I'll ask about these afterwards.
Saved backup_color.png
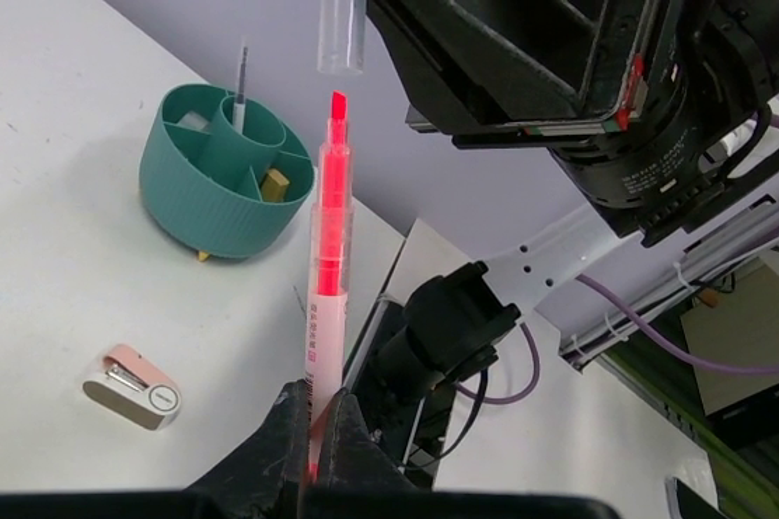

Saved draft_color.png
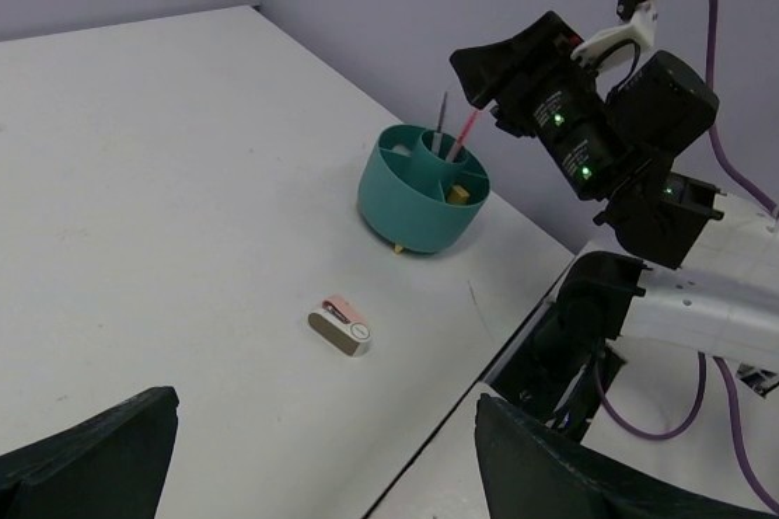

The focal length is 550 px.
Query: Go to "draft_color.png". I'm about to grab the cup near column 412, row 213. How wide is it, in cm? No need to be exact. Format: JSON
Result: {"estimate_cm": 14}
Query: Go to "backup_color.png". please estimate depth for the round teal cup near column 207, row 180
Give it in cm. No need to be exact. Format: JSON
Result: {"estimate_cm": 44}
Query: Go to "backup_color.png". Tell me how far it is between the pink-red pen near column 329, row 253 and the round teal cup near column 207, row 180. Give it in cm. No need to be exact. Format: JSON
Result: {"estimate_cm": 34}
